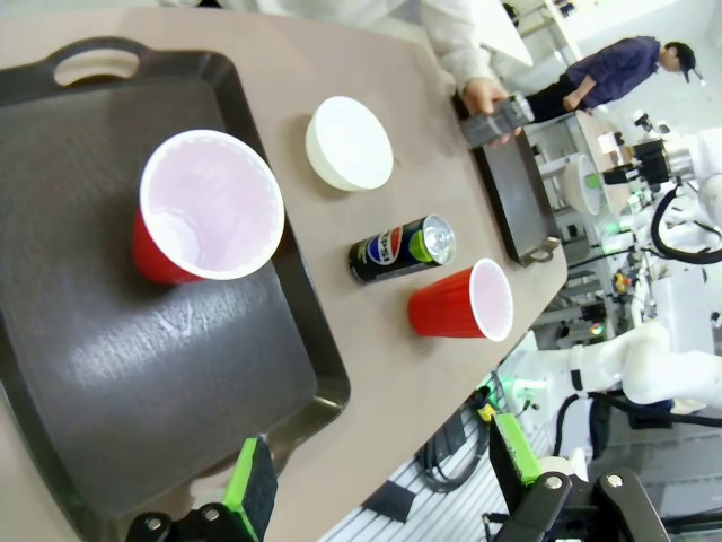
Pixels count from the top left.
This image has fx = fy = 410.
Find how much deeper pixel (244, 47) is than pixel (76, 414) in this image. 17.5 centimeters behind.
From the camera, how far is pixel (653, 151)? The camera is 58.1 centimeters from pixel (653, 151).
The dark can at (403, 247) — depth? Somewhere near 40.8 centimeters.
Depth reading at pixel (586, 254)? The depth is 222.0 centimeters.
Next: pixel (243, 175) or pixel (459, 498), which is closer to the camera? That's pixel (243, 175).
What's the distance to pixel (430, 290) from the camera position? Approximately 49.0 centimeters.
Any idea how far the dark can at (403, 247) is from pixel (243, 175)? Just about 18.6 centimeters.
